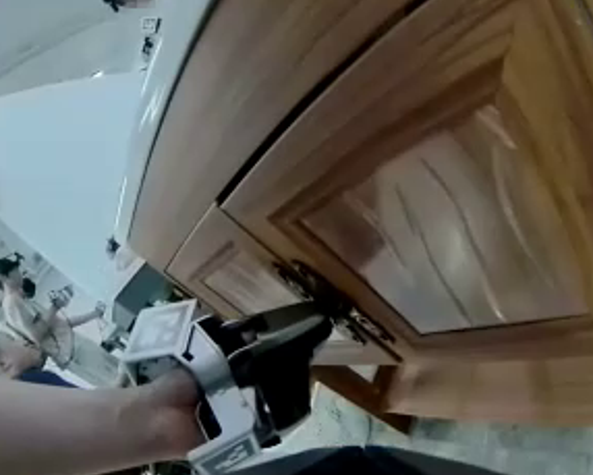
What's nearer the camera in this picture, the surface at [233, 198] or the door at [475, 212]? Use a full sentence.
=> Looking at the surface at [233, 198] and the door at [475, 212], the camera sits closer to the door at [475, 212].
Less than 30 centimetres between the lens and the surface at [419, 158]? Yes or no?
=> yes
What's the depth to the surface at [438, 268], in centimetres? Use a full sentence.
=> From where the picture was taken, the surface at [438, 268] is about 21.9 centimetres away.
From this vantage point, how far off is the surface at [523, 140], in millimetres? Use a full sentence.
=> Along the camera's viewing axis, the surface at [523, 140] is 127 millimetres out.
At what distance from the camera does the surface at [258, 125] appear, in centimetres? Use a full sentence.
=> The surface at [258, 125] lies at roughly 20.3 centimetres from the camera.
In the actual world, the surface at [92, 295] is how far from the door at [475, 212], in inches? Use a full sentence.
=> The distance from the surface at [92, 295] to the door at [475, 212] is 139.4 inches.
